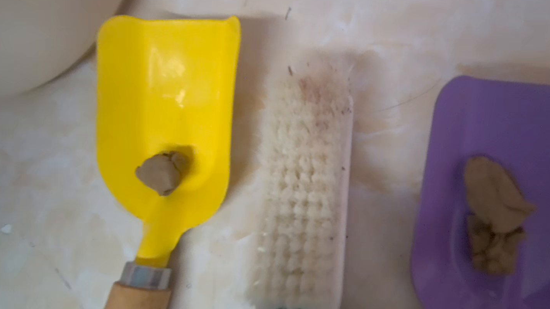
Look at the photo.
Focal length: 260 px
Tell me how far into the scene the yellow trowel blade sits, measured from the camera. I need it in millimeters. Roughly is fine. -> 122mm
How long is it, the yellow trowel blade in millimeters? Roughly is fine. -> 102mm
